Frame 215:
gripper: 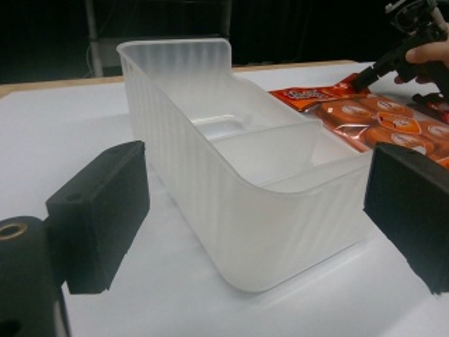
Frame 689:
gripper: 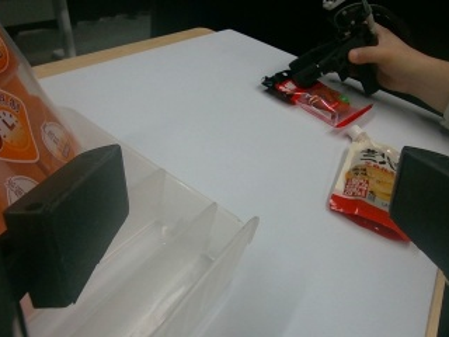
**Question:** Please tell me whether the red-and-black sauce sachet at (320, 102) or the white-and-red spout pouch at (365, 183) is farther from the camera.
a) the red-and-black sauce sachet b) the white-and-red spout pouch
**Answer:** a

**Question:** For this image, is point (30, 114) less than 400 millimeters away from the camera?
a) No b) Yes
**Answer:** b

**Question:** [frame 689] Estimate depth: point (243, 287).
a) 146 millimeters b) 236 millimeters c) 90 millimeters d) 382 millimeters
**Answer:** b

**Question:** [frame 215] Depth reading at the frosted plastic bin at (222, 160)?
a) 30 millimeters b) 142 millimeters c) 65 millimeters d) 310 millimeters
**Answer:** b

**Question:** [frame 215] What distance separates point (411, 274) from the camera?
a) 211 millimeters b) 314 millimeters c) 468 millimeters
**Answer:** a

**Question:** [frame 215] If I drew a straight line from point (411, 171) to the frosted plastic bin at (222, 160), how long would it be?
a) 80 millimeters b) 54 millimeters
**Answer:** a

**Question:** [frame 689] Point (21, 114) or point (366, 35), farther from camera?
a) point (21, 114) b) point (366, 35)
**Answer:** b

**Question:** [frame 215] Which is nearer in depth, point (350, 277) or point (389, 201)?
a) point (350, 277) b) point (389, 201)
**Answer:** b

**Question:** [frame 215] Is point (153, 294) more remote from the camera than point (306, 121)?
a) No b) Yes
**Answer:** a

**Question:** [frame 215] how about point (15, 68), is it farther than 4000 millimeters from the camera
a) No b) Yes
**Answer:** a

